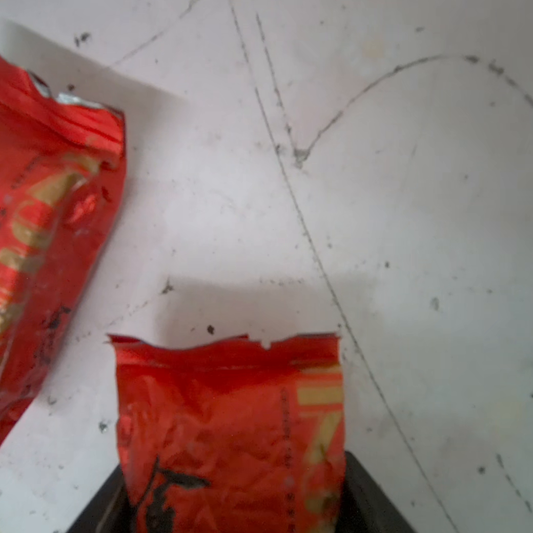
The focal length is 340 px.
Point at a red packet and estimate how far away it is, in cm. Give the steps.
Location: (229, 409)
Edges: (121, 463), (345, 462)
Span in the image = √((345 − 121)² + (463 − 462)²) = 224 px
Real span ≈ 4.9 cm
Depth = focal length × real span ÷ span in the image = 340 × 4.9 ÷ 224 = 7.4 cm
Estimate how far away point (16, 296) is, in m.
0.08
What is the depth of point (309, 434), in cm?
7.4
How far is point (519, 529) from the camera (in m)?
0.09
